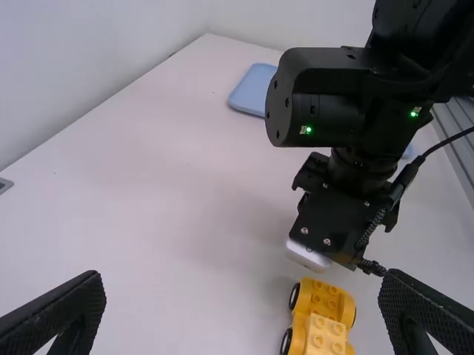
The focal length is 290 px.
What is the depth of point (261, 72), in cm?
72.7
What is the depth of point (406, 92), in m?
0.183
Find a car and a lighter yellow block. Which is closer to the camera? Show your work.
Car: at (324, 302), depth ≈ 28.8 cm
Lighter yellow block: at (326, 336), depth ≈ 24.5 cm
Comparison: 24.5 < 28.8
Closer: lighter yellow block
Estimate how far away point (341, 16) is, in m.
0.786
